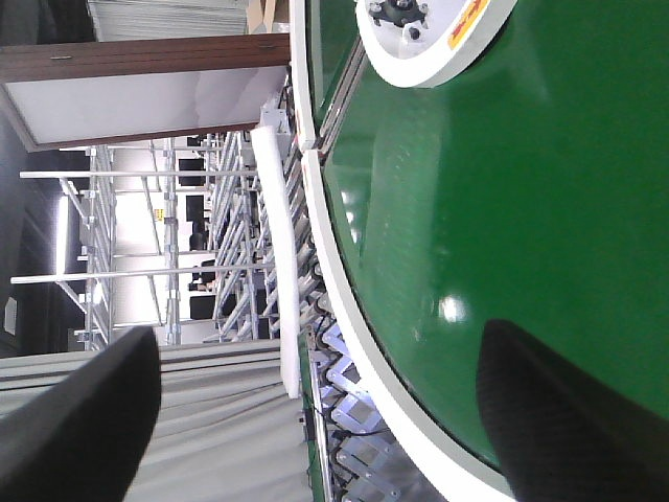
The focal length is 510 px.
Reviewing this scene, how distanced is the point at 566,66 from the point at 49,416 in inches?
20.70

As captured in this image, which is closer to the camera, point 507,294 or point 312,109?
point 507,294

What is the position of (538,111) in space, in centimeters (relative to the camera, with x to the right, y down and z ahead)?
(22.1, -12.1, 52.9)

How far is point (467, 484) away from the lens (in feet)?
2.148

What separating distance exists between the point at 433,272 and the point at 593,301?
0.313m

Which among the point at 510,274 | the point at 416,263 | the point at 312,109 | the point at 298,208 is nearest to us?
the point at 510,274

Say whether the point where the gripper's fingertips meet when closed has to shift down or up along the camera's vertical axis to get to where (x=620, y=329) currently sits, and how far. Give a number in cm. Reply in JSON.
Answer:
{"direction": "down", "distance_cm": 5.4}

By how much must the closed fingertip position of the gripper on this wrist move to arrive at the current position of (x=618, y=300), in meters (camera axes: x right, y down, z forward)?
(0.251, 0.029, 0.319)

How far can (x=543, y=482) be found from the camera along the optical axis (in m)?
0.096

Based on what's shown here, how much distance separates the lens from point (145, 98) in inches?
77.86

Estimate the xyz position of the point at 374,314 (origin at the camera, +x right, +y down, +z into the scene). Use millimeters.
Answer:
(105, 166, 1018)

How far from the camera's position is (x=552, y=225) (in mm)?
516

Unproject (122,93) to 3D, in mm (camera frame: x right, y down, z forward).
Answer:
(-734, -505, 1915)

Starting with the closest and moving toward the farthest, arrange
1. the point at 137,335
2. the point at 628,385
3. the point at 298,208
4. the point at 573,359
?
the point at 137,335 < the point at 628,385 < the point at 573,359 < the point at 298,208

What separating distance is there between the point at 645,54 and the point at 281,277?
5.153 feet

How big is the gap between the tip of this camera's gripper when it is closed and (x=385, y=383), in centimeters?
82.4

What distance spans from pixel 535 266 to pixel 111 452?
1.702 ft

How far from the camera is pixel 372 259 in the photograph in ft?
3.358

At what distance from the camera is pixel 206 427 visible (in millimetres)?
2418

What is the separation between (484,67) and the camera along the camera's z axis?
0.617 m

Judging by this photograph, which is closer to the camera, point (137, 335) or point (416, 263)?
point (137, 335)

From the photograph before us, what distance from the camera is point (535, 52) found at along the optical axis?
53.0cm

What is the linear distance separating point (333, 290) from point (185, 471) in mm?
1646

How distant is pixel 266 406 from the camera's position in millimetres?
2493

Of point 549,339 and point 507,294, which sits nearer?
point 549,339

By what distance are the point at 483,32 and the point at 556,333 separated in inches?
13.11

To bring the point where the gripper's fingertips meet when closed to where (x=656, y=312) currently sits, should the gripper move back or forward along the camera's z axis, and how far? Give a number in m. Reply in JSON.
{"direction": "forward", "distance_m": 0.284}
